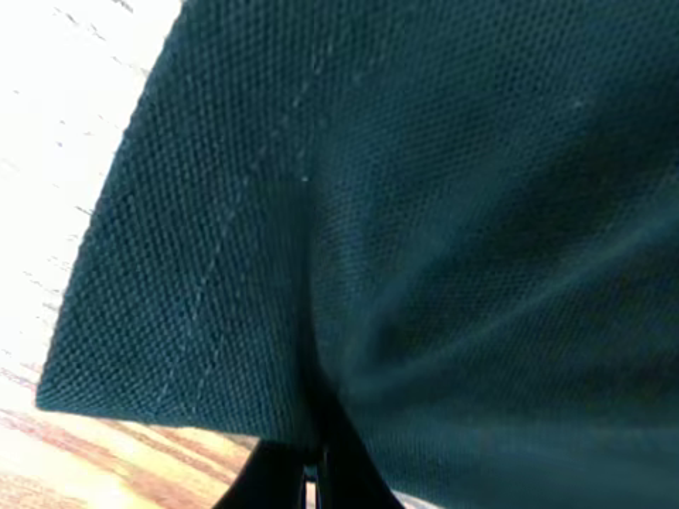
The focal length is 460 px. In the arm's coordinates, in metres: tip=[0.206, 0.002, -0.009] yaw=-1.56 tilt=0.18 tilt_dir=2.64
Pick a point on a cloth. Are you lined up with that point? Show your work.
Cloth: pixel (476, 161)
Going straight down, the gripper lands at: (312, 396)
Gap right in the image ≈ 0.024 m
Gap up in the image ≈ 0.055 m
Image right, in the arm's axes = (cos(yaw), sin(yaw)) = (cos(-1.56), sin(-1.56)) = (0.011, -1.000)
Image up, in the arm's axes = (-sin(yaw), cos(yaw)) = (1.000, 0.011)
Move = gap right × image right + gap up × image up = 0.024 × (0.011, -1.000) + 0.055 × (1.000, 0.011) = (0.055, -0.023) m
Target = tip + move = (0.206, 0.002) + (0.055, -0.023) = (0.261, -0.021) m
Distance to move = √(0.055² + (-0.023)²) = 0.060 m
Lined up (within 0.02 m)? 0.060 ≥ 0.02, so no
